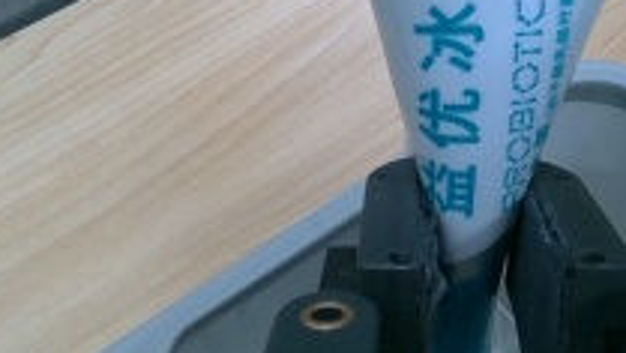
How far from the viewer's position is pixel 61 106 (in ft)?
1.016

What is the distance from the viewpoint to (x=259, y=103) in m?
0.290

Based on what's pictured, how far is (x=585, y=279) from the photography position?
0.238 feet

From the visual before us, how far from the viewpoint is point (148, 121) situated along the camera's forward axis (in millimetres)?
296

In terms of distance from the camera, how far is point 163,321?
4.72 inches

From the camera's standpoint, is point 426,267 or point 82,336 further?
point 82,336

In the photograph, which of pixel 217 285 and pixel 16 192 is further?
pixel 16 192

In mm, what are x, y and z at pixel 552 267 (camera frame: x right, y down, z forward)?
(30, 11, 77)

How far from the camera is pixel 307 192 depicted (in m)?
0.261

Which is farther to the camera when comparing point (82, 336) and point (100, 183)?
point (100, 183)

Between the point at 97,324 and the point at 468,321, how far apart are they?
0.187 m

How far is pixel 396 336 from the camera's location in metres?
0.077

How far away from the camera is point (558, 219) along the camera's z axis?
0.082 metres

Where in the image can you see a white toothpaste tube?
[486,10]

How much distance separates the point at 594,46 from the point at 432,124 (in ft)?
0.746

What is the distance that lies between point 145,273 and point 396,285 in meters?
0.195

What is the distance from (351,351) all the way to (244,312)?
6.2cm

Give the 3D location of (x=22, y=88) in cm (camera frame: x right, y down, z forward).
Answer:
(-13.2, -4.1, 32.0)
